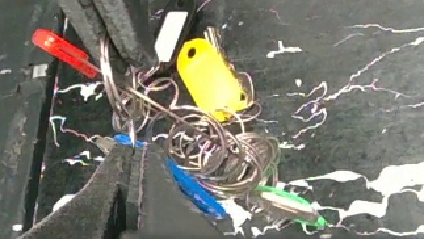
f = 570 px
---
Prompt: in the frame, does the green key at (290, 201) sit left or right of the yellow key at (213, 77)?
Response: right

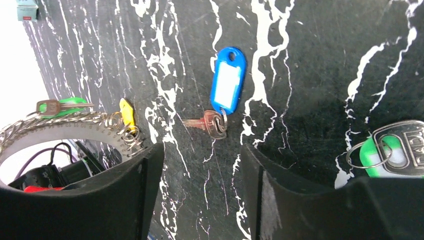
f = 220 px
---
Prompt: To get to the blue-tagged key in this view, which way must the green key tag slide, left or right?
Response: right

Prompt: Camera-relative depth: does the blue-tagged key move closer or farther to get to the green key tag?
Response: farther

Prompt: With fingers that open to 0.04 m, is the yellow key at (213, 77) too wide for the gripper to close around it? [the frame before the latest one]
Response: no

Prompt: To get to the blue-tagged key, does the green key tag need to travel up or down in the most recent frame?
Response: up

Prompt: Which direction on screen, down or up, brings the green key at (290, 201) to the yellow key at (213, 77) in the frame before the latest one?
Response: up

